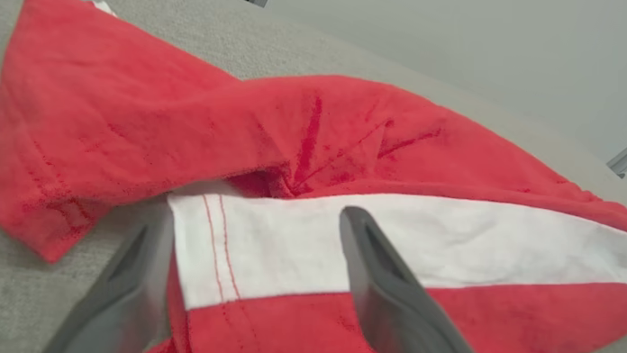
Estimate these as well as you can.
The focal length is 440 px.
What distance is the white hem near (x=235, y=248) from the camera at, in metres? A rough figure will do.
Roughly 0.14 m.
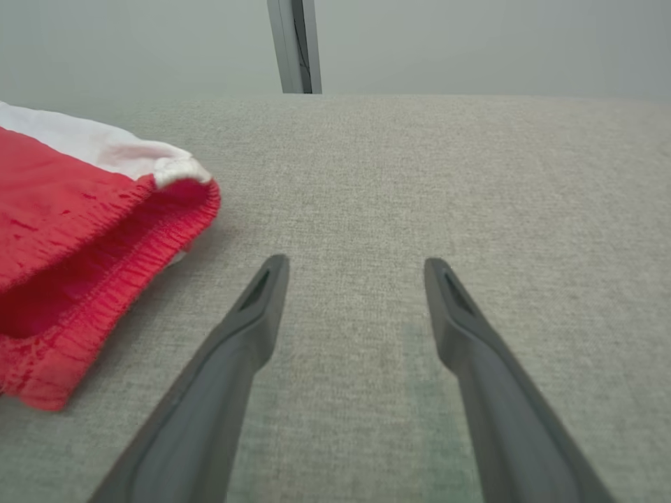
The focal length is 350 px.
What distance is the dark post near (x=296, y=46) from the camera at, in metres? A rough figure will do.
Roughly 0.56 m.
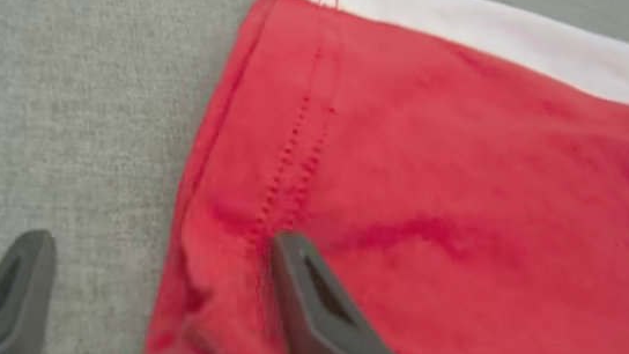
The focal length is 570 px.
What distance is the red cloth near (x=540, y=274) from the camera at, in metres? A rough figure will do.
Roughly 0.12 m.
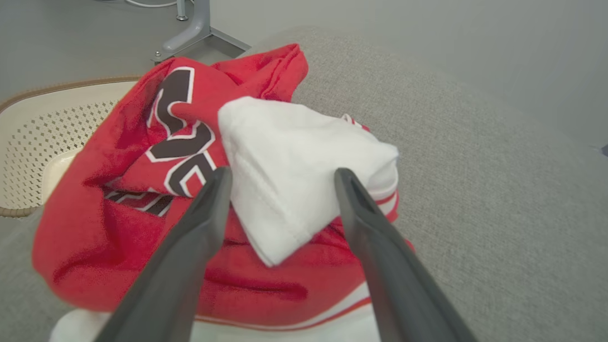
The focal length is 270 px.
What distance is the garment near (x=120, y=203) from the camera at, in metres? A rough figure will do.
Roughly 0.14 m.
